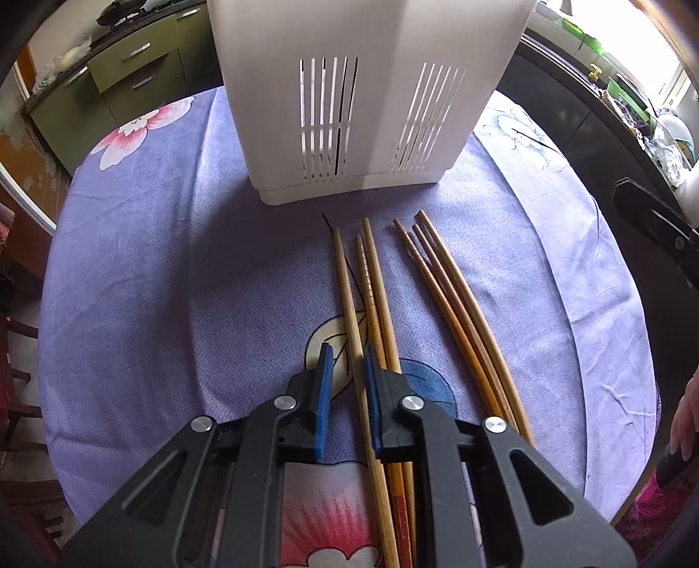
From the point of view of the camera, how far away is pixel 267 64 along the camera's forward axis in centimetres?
7.1

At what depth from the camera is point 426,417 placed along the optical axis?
0.233ft

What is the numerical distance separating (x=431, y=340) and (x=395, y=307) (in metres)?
0.027

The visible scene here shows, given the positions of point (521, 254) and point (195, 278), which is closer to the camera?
point (195, 278)

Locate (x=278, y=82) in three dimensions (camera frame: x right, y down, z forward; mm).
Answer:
(-27, -80, 81)

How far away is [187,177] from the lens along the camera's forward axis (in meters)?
0.165

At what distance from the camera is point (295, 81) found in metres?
0.083

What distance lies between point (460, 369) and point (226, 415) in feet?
0.413

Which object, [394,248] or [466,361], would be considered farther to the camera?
[394,248]

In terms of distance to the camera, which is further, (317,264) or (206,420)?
(317,264)

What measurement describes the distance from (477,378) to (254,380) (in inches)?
4.63

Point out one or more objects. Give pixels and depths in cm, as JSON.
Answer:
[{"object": "purple flowered tablecloth", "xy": [175, 284], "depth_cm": 13.6}, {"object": "white slotted utensil holder", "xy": [350, 109], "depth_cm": 10.4}]

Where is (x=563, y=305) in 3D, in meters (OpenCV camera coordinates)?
(0.163, 0.014, 0.154)

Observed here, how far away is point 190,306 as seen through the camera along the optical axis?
132 millimetres

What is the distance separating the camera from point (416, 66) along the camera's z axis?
84 millimetres

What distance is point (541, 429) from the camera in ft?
0.398

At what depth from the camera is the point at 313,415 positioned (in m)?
0.075

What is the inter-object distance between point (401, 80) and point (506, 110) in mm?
291
